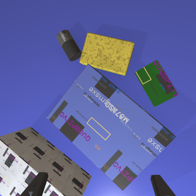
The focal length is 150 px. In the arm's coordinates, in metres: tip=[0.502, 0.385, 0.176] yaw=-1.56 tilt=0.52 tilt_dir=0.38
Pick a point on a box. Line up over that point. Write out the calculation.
Box: pixel (109, 127)
Spot straight below the gripper: (119, 123)
Offset right in the picture ≈ -0.018 m
Offset up in the picture ≈ -0.007 m
Picture right, in the arm's axes = (cos(yaw), sin(yaw)) = (cos(-1.56), sin(-1.56)) = (0.011, -1.000)
Picture up, in the arm's axes = (-sin(yaw), cos(yaw)) = (1.000, 0.011)
Move = offset right · picture right + offset up · picture up = -0.018 · (0.011, -1.000) + (-0.007) · (1.000, 0.011) = (-0.007, 0.018) m
Goal = tip + move = (0.502, 0.385) + (-0.007, 0.018) = (0.495, 0.403) m
Length of the move = √((-0.007)² + 0.018²) = 0.019 m
Lined up already (within 0.02 m)? 0.019 < 0.02, so yes
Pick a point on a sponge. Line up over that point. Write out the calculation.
Sponge: pixel (107, 53)
Spot straight below the gripper: (119, 123)
Offset right in the picture ≈ -0.029 m
Offset up in the picture ≈ 0.140 m
Picture right, in the arm's axes = (cos(yaw), sin(yaw)) = (cos(-1.56), sin(-1.56)) = (0.011, -1.000)
Picture up, in the arm's axes = (-sin(yaw), cos(yaw)) = (1.000, 0.011)
Move = offset right · picture right + offset up · picture up = -0.029 · (0.011, -1.000) + 0.140 · (1.000, 0.011) = (0.140, 0.031) m
Goal = tip + move = (0.502, 0.385) + (0.140, 0.031) = (0.642, 0.416) m
Length of the move = √(0.140² + 0.031²) = 0.143 m
Lined up already (within 0.02 m)? 0.143 ≥ 0.02, so no
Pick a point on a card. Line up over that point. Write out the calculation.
Card: pixel (156, 83)
Spot straight below the gripper: (119, 123)
Offset right in the picture ≈ 0.072 m
Offset up in the picture ≈ 0.080 m
Picture right, in the arm's axes = (cos(yaw), sin(yaw)) = (cos(-1.56), sin(-1.56)) = (0.011, -1.000)
Picture up, in the arm's axes = (-sin(yaw), cos(yaw)) = (1.000, 0.011)
Move = offset right · picture right + offset up · picture up = 0.072 · (0.011, -1.000) + 0.080 · (1.000, 0.011) = (0.081, -0.071) m
Goal = tip + move = (0.502, 0.385) + (0.081, -0.071) = (0.583, 0.314) m
Length of the move = √(0.081² + (-0.071)²) = 0.108 m
Lined up already (within 0.02 m)? 0.108 ≥ 0.02, so no
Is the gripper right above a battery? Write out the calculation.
Battery: pixel (69, 45)
Spot straight below the gripper: (119, 123)
Offset right in the picture ≈ -0.113 m
Offset up in the picture ≈ 0.160 m
Picture right, in the arm's axes = (cos(yaw), sin(yaw)) = (cos(-1.56), sin(-1.56)) = (0.011, -1.000)
Picture up, in the arm's axes = (-sin(yaw), cos(yaw)) = (1.000, 0.011)
Move = offset right · picture right + offset up · picture up = -0.113 · (0.011, -1.000) + 0.160 · (1.000, 0.011) = (0.159, 0.115) m
Goal = tip + move = (0.502, 0.385) + (0.159, 0.115) = (0.661, 0.500) m
Length of the move = √(0.159² + 0.115²) = 0.196 m
Lined up (within 0.02 m)? 0.196 ≥ 0.02, so no
